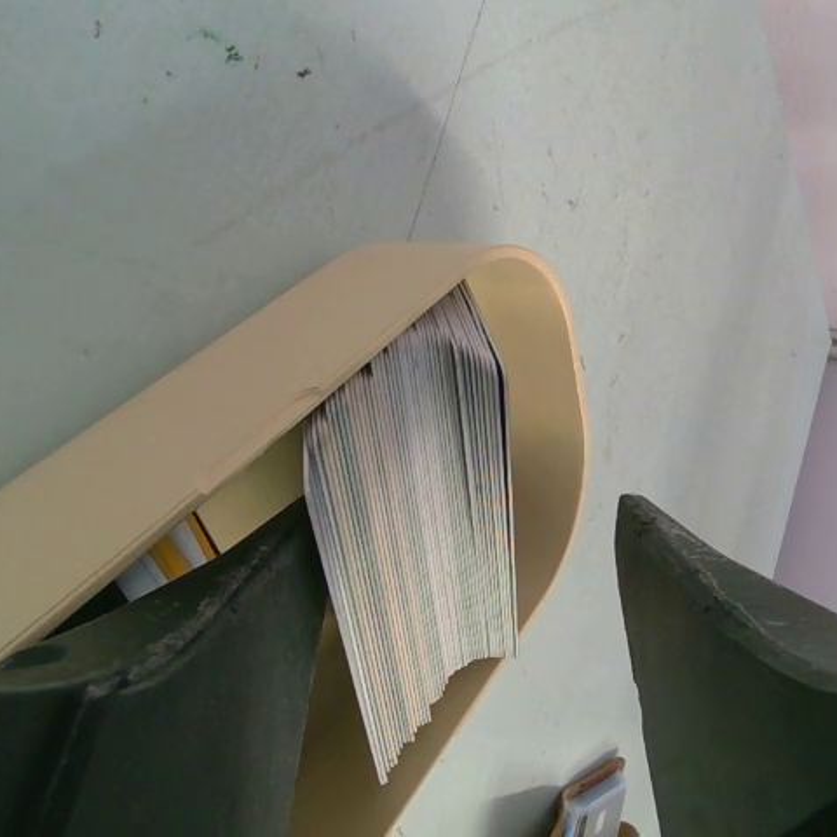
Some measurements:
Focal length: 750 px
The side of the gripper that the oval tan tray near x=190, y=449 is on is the left.
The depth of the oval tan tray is 0.115 m.
